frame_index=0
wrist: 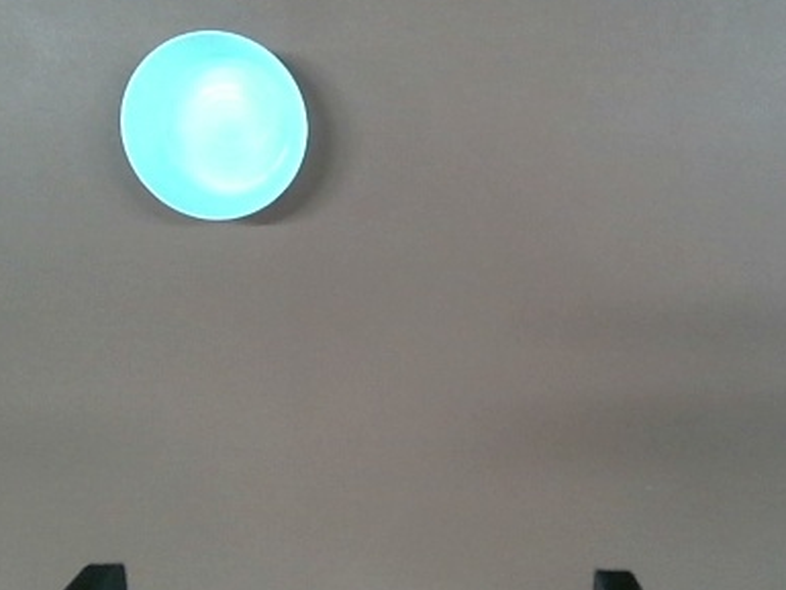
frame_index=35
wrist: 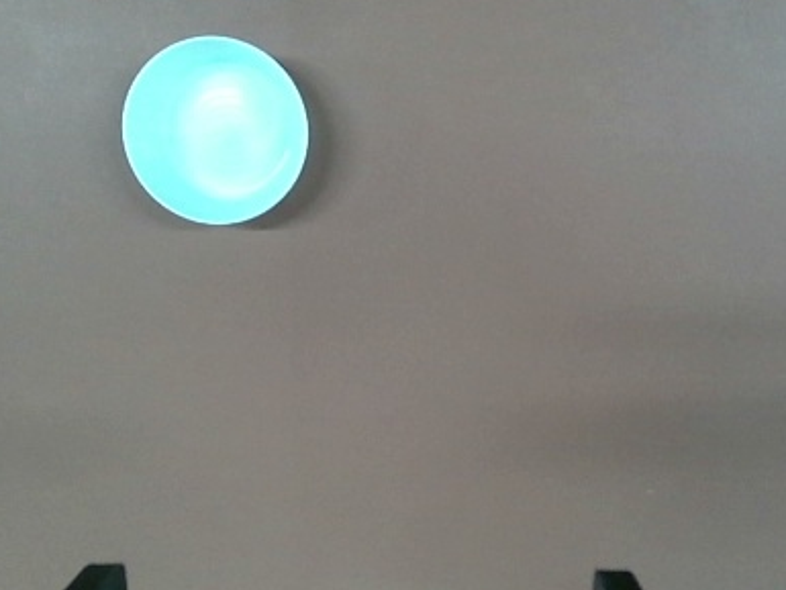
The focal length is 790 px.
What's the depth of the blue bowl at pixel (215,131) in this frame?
54.7 centimeters.
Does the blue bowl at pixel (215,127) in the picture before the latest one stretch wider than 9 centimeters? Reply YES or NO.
YES.
